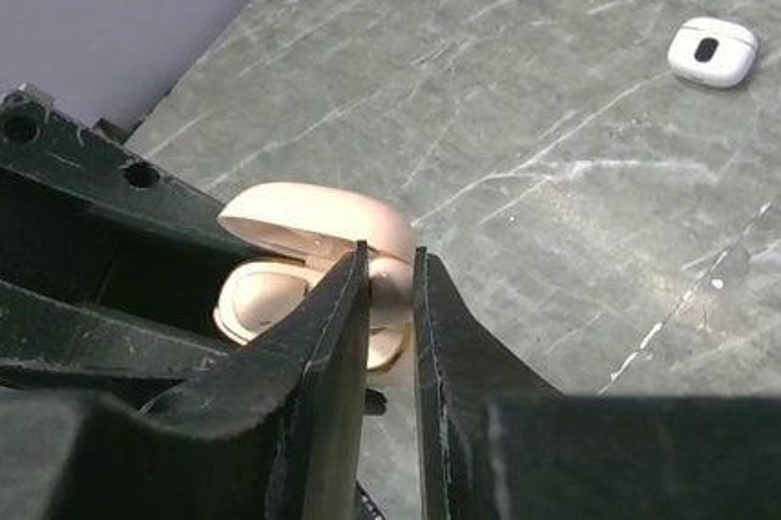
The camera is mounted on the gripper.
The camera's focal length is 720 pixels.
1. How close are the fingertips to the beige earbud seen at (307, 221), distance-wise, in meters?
0.026
